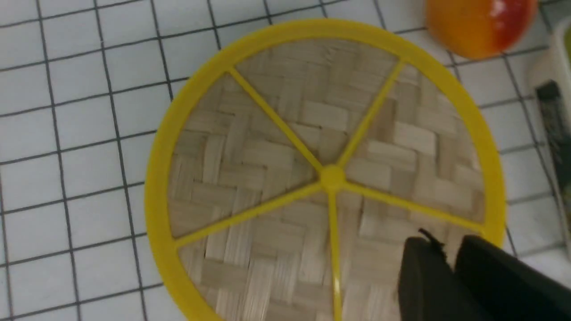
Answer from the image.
Which sits in front relative to the camera, the spot at pixel (20, 281) or the spot at pixel (258, 165)?

the spot at pixel (258, 165)

Which sits in front relative to the camera, the spot at pixel (408, 131) or the spot at pixel (432, 53)?

the spot at pixel (408, 131)

need distance the spot at pixel (402, 128) to the spot at pixel (258, 165)

0.095 metres

